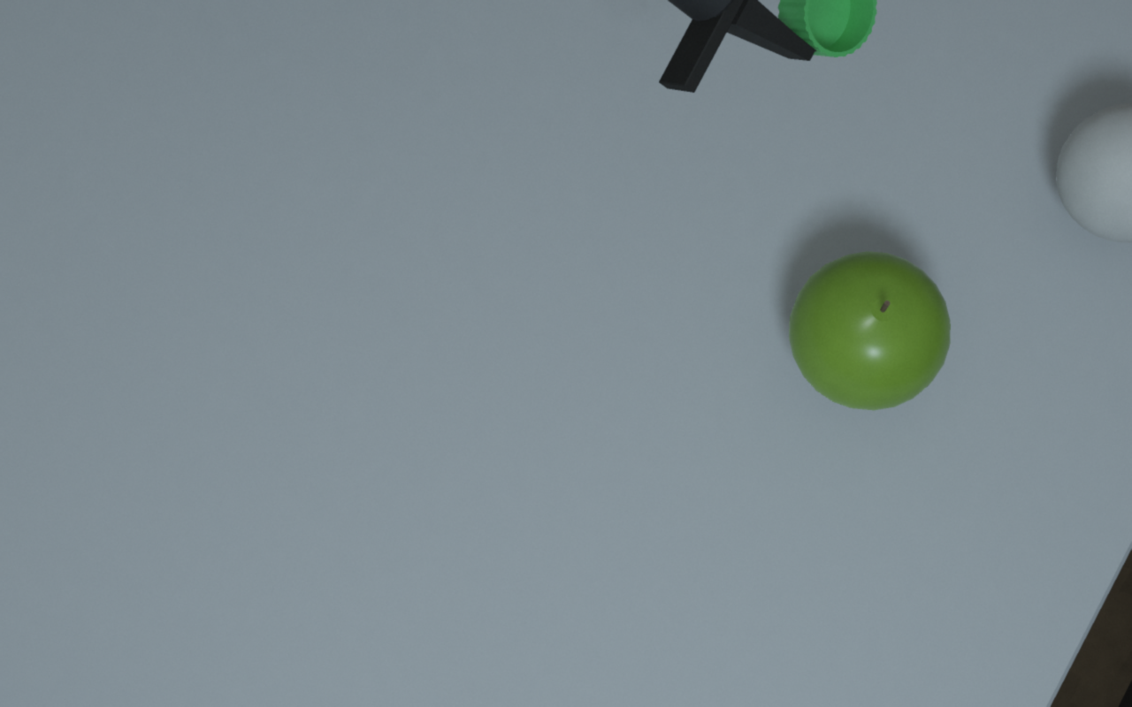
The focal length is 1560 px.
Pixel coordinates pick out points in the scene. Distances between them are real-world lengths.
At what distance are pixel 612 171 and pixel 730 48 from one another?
92mm

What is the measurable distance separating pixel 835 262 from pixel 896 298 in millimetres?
37

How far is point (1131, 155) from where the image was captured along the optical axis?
72.0cm

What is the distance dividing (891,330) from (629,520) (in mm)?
153

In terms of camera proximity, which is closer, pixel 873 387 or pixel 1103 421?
pixel 873 387

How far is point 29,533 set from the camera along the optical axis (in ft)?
2.437

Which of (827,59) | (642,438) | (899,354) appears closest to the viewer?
(899,354)

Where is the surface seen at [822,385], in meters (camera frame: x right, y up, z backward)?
(0.118, -0.015, -0.717)

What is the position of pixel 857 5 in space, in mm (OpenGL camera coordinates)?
(125, 149, -669)

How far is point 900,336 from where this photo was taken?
69.6cm

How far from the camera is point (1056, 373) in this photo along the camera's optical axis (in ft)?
2.492

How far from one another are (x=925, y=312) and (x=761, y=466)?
110 millimetres

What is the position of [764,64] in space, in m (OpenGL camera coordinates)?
(0.102, 0.149, -0.804)

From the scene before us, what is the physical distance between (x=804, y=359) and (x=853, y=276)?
1.75 inches

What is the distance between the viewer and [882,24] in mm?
810

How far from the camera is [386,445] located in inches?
29.63

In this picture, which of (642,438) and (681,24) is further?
(681,24)

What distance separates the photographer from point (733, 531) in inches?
29.15

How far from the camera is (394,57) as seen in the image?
0.807 metres

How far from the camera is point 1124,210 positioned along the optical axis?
28.62 inches

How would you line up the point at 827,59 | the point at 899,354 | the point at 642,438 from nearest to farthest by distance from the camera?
the point at 899,354
the point at 642,438
the point at 827,59

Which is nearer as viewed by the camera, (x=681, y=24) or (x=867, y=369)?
(x=867, y=369)
